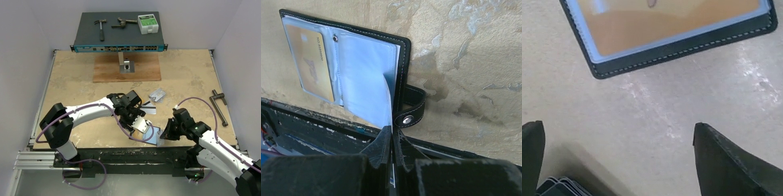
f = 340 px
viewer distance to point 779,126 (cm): 20.6
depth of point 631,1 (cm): 17.0
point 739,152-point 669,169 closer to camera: point 739,152
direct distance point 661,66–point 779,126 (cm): 7.8
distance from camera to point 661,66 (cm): 19.7
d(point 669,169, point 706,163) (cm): 11.1
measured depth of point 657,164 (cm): 23.1
